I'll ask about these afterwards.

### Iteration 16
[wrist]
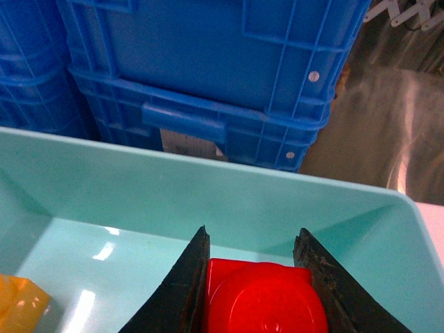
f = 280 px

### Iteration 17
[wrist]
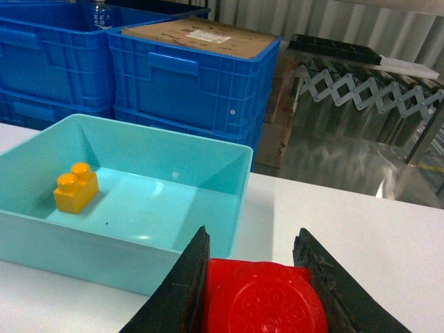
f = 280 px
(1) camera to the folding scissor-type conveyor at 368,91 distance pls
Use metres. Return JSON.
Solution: {"value_m": 1.327}
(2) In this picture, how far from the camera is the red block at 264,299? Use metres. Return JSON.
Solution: {"value_m": 0.066}
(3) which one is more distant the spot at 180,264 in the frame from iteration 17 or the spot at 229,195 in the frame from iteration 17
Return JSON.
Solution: {"value": "spot at 229,195 in the frame from iteration 17"}
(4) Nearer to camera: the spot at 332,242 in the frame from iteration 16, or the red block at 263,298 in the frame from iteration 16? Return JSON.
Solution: {"value": "red block at 263,298 in the frame from iteration 16"}
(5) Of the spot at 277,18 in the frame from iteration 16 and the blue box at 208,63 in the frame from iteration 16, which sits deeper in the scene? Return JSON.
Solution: {"value": "blue box at 208,63 in the frame from iteration 16"}
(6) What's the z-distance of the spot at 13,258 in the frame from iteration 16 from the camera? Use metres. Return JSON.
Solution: {"value_m": 0.227}
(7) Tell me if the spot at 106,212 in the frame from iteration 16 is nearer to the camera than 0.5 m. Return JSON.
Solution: {"value": true}
